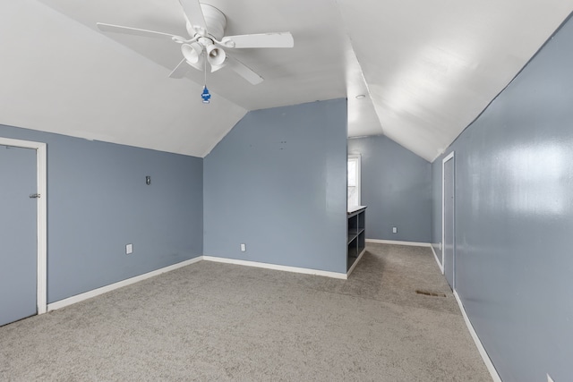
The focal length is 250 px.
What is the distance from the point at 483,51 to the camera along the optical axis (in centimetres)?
125

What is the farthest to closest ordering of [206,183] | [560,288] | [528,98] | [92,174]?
[206,183], [92,174], [528,98], [560,288]

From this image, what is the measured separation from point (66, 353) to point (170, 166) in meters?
2.60

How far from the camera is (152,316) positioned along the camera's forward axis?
8.13ft

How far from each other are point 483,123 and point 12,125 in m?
4.04

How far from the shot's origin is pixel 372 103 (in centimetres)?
372

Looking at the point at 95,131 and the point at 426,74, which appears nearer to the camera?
the point at 426,74

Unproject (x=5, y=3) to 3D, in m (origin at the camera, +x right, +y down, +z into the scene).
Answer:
(-1.80, -1.20, 1.60)

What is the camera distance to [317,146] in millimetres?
3723

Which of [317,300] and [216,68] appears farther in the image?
[317,300]

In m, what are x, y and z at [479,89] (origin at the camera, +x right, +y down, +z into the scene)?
(1.25, -0.66, 1.62)

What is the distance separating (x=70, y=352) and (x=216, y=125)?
3155 mm

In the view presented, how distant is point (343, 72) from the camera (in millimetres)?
2785

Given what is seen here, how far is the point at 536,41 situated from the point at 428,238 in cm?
516

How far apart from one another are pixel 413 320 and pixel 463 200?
1252mm

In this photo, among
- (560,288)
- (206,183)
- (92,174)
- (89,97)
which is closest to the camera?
(560,288)

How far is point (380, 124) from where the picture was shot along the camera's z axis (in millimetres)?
5031

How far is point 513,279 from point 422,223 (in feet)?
14.8

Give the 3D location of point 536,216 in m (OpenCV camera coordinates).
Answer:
(1.10, 0.11, 1.10)

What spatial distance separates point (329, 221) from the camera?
365cm

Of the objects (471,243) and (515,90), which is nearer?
(515,90)

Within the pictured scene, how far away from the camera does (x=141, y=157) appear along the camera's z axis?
3.51 m

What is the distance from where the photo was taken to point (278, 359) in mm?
1858
